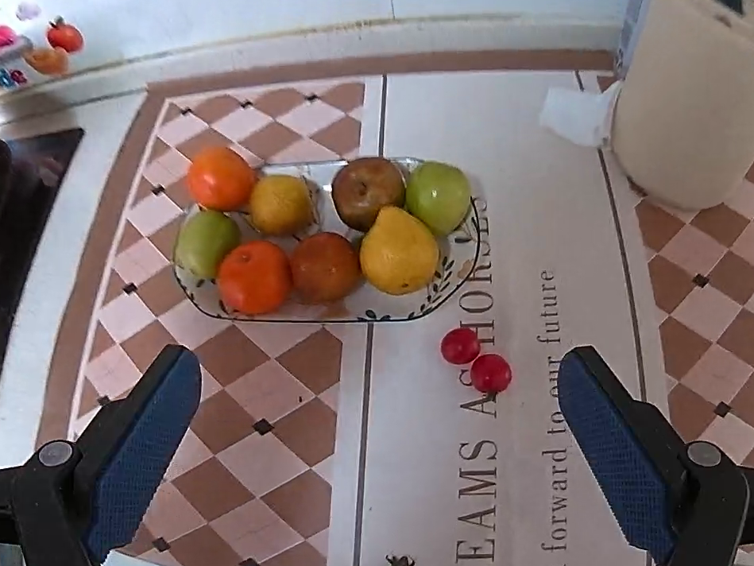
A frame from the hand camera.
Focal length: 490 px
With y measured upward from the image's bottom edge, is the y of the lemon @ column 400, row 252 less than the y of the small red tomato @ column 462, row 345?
no

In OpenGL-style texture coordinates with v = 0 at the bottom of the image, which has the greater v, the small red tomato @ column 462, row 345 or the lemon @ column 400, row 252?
the lemon

